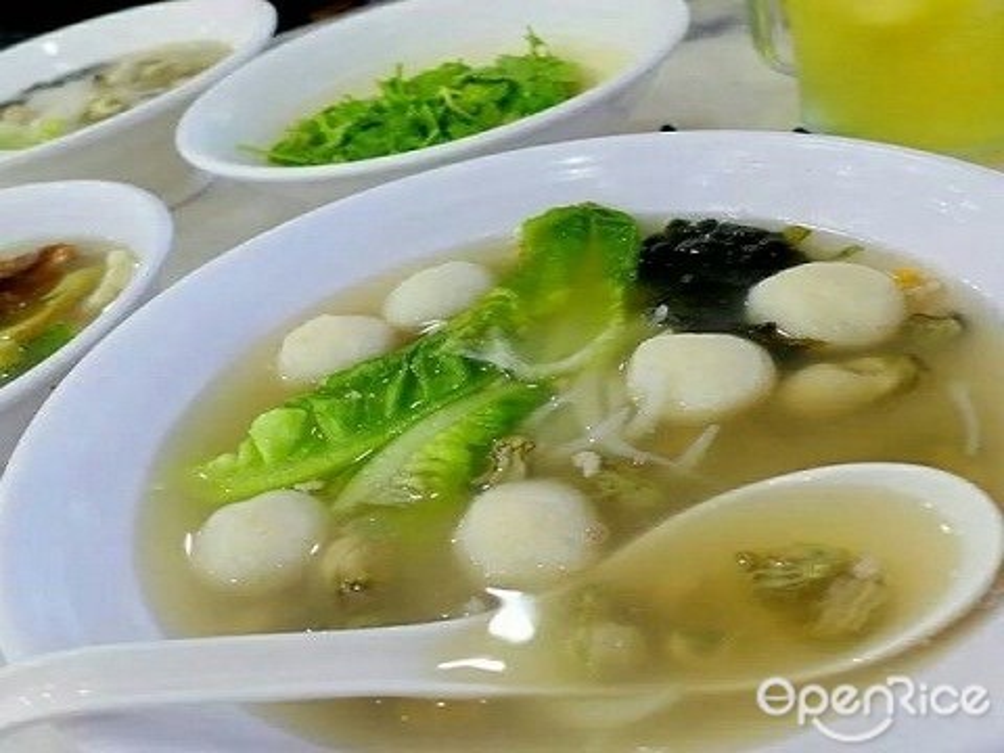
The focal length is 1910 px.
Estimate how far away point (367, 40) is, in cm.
63.3
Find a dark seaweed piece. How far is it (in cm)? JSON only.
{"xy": [714, 275], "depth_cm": 42.9}
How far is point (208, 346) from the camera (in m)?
0.435
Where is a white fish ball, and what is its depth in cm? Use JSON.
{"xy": [831, 304], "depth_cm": 40.9}
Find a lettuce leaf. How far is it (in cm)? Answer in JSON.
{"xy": [448, 362], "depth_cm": 41.4}
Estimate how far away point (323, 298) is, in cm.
45.7
